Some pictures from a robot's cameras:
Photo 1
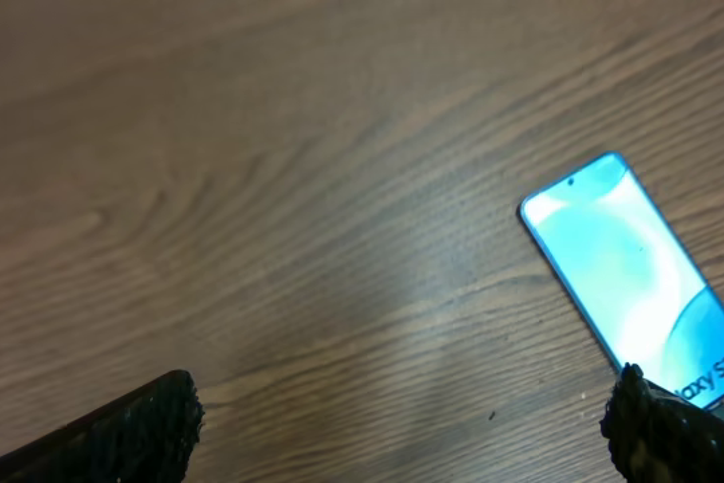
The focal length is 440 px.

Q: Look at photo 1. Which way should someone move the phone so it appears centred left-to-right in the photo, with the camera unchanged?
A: Left
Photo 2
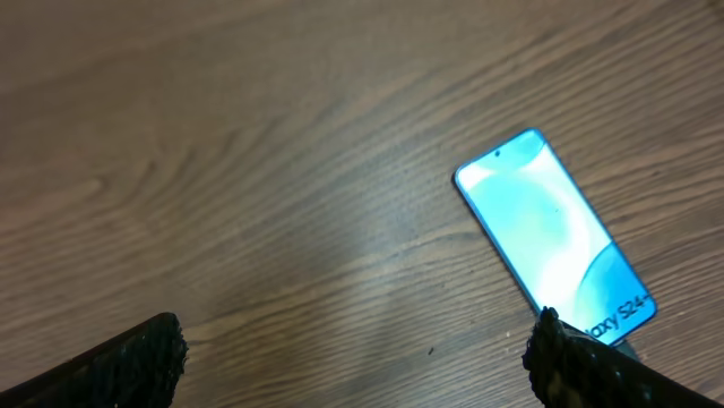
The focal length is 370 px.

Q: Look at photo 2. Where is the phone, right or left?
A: Right
